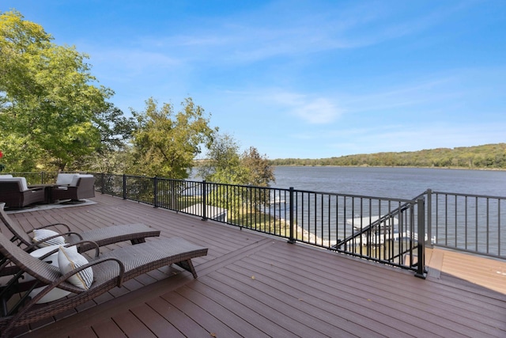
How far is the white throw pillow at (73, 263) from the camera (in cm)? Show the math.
Endpoints: (58, 248), (91, 285)
Actual span: about 37.9 cm
Span in the image = sqrt((91 - 58)^2 + (285 - 248)^2) = 50 px
Focal length: about 240 px
Distance = focal length * actual span / span in the image = 240 * 37.9 / 50 = 181.9 cm
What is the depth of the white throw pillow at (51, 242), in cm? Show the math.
Endpoints: (33, 240), (63, 236)
Actual span: about 33.7 cm
Span in the image = sqrt((63 - 33)^2 + (240 - 236)^2) = 30 px
Distance = focal length * actual span / span in the image = 240 * 33.7 / 30 = 269.6 cm
